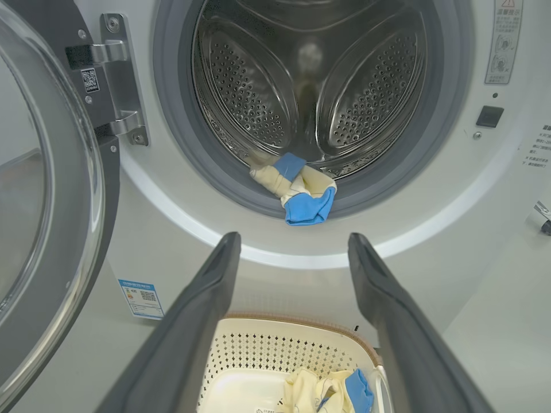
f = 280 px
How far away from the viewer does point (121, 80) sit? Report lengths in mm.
310 millimetres
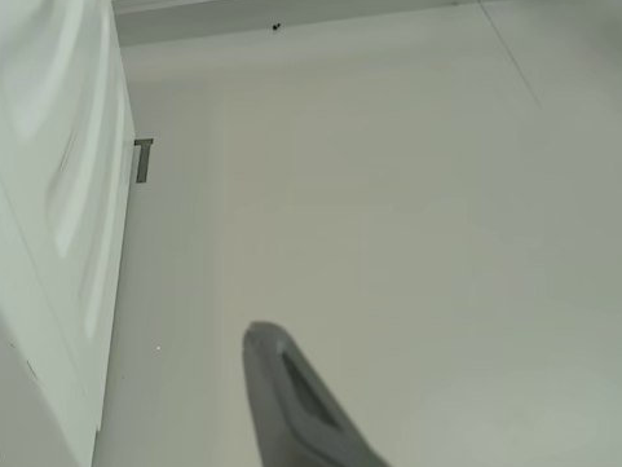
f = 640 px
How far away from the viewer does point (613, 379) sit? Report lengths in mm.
557 millimetres
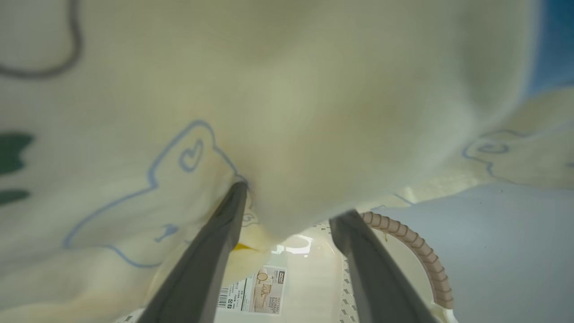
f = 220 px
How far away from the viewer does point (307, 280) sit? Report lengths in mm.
225 millimetres
